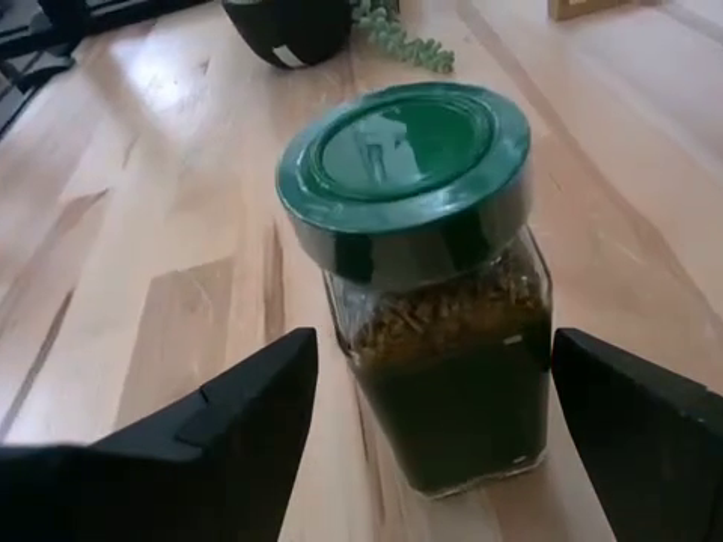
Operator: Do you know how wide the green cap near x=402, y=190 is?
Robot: 3.8 cm.
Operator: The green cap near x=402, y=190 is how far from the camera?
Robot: 7.5 cm.
